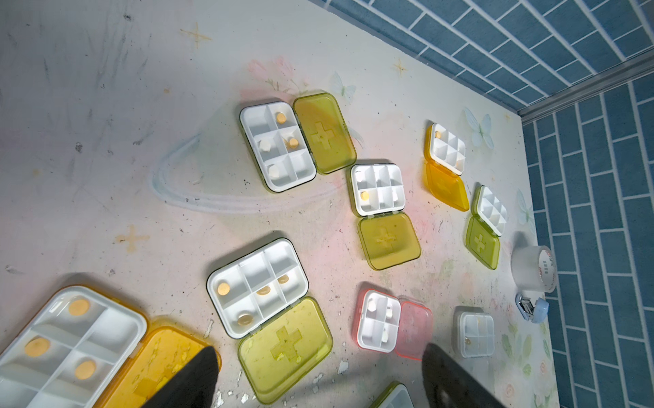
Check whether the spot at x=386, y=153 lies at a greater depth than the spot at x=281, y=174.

yes

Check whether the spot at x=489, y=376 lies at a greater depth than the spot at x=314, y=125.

yes

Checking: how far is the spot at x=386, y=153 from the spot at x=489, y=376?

~43 centimetres

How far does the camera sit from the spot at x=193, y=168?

~24 centimetres

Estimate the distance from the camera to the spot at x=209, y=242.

~24 centimetres

